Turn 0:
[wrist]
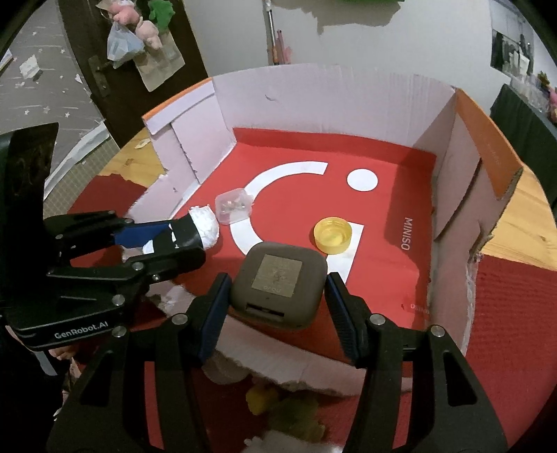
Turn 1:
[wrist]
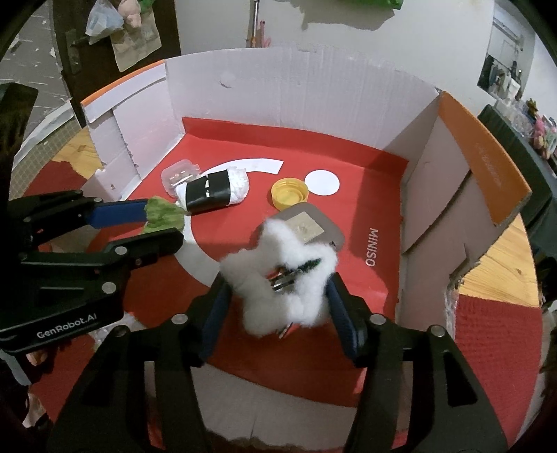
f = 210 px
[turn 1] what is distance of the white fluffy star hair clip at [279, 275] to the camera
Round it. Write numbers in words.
Eleven centimetres.
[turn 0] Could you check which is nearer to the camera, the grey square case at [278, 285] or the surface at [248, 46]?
The grey square case at [278, 285].
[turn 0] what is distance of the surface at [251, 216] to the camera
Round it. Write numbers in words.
Twenty-one centimetres.
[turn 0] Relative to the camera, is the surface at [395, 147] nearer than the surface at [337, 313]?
No.
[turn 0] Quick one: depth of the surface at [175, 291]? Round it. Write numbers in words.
Fifteen centimetres.
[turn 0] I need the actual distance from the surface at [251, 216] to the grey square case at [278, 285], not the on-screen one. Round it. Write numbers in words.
Eleven centimetres.
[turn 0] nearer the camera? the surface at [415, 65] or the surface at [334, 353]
The surface at [334, 353].
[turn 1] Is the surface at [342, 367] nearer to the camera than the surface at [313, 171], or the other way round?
The surface at [342, 367].
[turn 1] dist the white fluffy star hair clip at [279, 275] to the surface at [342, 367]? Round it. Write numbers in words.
Seven centimetres.
